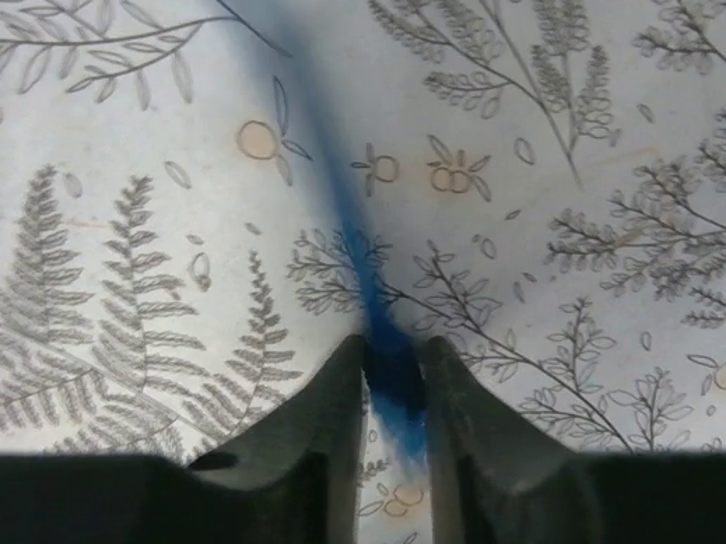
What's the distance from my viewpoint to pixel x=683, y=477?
approx. 1.3 in

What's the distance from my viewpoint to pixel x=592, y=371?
approx. 6.1 in

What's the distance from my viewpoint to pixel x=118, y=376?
approx. 6.1 in

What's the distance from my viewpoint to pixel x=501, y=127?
approx. 5.1 in

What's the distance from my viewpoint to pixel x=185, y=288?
approx. 5.7 in

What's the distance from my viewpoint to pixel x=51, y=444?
approx. 6.4 in

